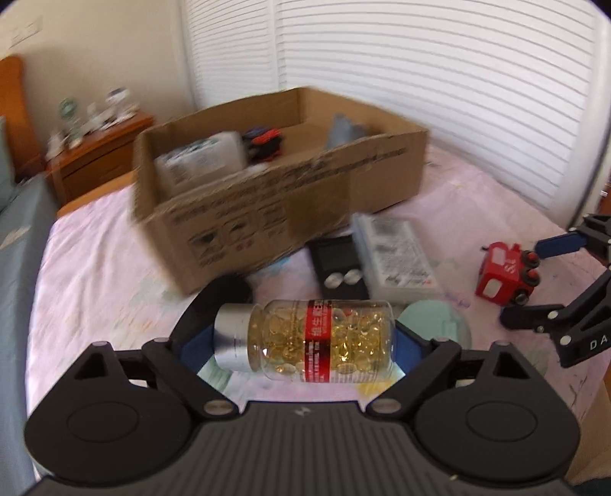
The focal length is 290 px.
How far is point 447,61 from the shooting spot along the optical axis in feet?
1.192

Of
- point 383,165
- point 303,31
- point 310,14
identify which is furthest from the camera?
point 303,31

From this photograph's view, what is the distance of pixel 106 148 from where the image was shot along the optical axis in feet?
2.625

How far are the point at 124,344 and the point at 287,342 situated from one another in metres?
0.139

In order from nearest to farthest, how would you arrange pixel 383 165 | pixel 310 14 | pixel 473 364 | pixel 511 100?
pixel 473 364
pixel 383 165
pixel 511 100
pixel 310 14

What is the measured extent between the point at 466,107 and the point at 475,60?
94mm

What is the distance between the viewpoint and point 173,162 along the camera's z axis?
23.7cm

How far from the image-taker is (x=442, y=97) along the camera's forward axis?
41.8 cm

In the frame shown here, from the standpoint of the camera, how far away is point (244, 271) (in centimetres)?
21.2

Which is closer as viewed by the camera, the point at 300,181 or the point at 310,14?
the point at 300,181

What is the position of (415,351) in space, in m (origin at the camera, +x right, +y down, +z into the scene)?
(0.046, 0.038, 0.103)

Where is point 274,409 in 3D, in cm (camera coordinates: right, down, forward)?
(-0.6, 3.4, 5.7)

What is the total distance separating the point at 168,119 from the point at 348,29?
3.748ft

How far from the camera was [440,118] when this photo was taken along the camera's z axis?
0.445 metres

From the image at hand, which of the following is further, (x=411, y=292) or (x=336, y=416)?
(x=411, y=292)

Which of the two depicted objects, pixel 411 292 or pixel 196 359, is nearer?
pixel 196 359

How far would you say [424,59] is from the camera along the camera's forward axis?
395 millimetres

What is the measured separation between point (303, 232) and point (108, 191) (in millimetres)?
318

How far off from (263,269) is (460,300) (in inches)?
5.96

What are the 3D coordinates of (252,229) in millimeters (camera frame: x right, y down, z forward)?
(-34, -18, 191)

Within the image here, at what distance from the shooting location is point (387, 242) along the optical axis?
0.207 meters

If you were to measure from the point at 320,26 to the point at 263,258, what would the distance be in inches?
24.26

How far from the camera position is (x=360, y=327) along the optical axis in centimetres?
12.0
